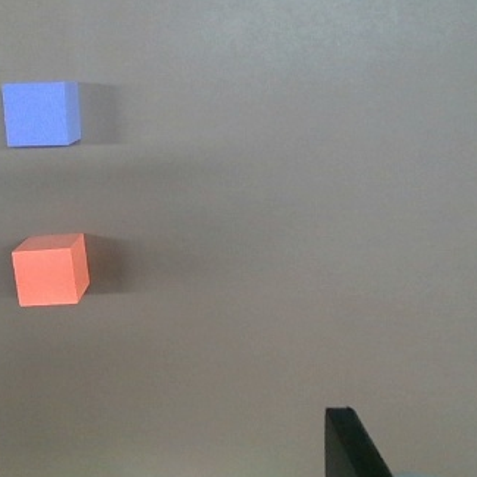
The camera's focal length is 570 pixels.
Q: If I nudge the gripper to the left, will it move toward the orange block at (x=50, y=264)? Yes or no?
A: Yes.
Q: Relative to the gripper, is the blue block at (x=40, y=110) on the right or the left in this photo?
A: Left.
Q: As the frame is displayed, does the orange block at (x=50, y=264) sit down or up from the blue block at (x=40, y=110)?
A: Down.
